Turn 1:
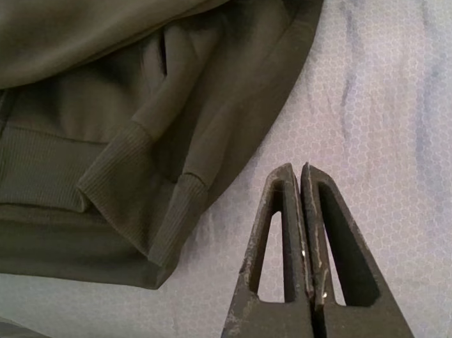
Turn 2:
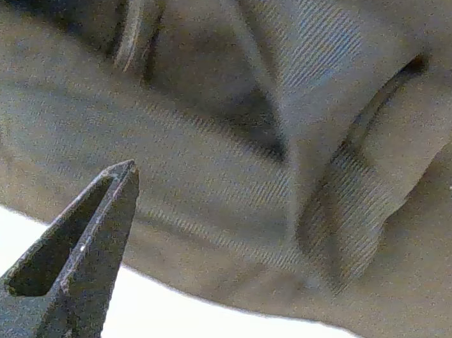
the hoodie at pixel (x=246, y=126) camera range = 22.4 centimeters
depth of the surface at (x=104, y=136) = 21.4 centimeters
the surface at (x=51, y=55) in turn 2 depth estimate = 22.6 centimeters
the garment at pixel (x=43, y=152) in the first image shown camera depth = 32.0 centimeters
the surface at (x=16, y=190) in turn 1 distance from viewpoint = 31.2 centimeters
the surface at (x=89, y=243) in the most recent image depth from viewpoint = 8.9 centimeters
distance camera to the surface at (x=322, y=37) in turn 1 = 35.9 centimeters
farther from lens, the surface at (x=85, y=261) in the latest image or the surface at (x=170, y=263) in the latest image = the surface at (x=170, y=263) in the latest image
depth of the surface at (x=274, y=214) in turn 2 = 20.1 centimeters
